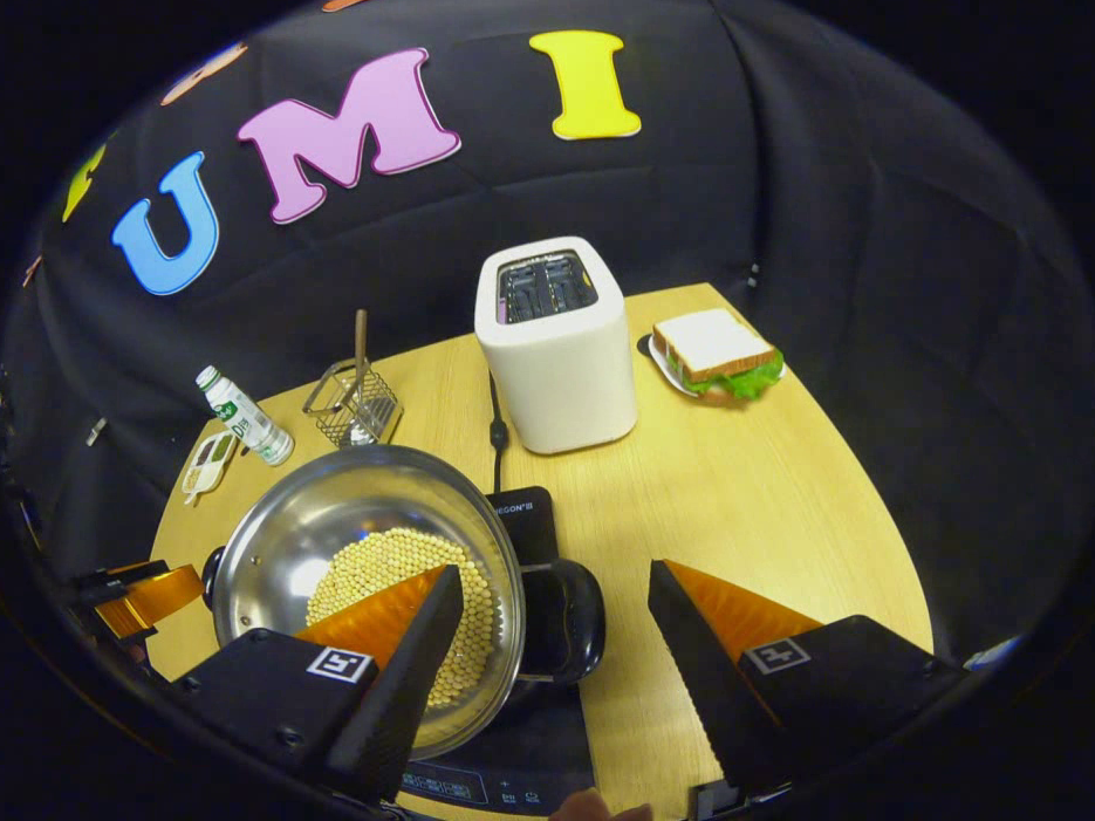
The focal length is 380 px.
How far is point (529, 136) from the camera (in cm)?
49.0
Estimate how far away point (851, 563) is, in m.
0.215
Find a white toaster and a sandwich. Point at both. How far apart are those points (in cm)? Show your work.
White toaster: at (556, 343), depth: about 27.9 cm
Sandwich: at (716, 355), depth: about 36.3 cm
Difference in the image plane: about 16.8 cm
Depth difference = 36.3 - 27.9 = 8.4 cm
Straight-line distance = sqrt(difference in the image plane^2 + depth difference^2) = sqrt(16.8^2 + 8.4^2) = 18.8 cm
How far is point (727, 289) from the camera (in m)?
0.785
